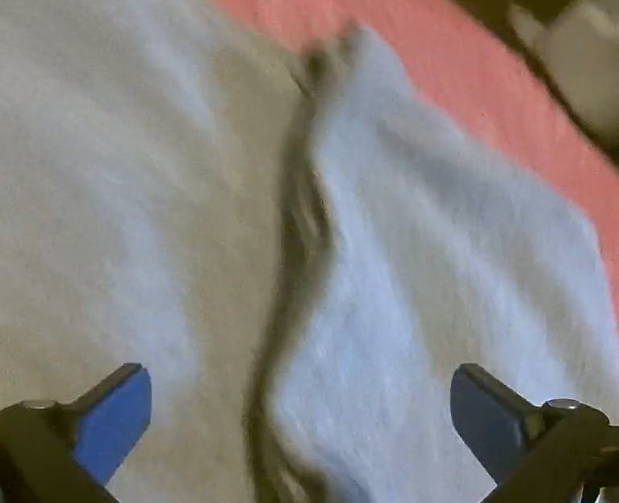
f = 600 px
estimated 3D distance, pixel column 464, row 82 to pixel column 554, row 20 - 128.3 cm
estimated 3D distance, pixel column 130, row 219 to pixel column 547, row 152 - 48.6 cm
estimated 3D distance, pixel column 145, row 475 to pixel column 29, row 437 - 8.4 cm
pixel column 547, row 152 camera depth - 56.6 cm
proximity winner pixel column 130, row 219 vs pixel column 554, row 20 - pixel column 130, row 219
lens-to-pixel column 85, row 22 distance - 20.8 cm
